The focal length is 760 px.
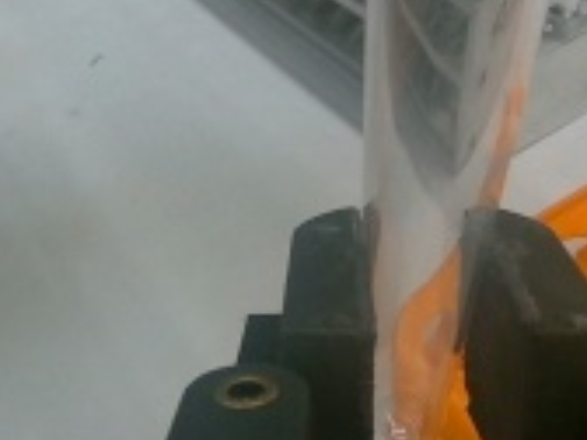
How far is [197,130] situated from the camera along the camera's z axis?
0.34 metres

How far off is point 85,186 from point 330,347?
10.56 inches

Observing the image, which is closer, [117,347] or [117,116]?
[117,347]

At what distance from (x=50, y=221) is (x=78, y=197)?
1.5 cm

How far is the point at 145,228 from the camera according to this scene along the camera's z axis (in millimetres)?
298

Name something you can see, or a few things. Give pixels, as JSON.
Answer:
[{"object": "clear glass test tube", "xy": [435, 127]}]

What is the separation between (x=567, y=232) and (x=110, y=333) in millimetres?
154

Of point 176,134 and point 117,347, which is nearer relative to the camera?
point 117,347

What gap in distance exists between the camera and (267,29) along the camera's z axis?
0.39 m

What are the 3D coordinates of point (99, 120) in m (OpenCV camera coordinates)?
(-0.084, -0.043, 0.348)

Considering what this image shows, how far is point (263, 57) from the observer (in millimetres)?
371

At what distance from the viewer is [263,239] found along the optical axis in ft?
0.94

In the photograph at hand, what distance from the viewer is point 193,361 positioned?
25.2 cm

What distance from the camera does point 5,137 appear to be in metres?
0.35

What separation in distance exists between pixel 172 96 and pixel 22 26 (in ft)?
0.35

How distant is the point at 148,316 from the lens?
26.7 centimetres

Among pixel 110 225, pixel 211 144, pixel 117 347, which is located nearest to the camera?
pixel 117 347

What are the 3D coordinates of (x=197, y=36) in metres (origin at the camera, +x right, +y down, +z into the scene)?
(-0.046, -0.090, 0.389)
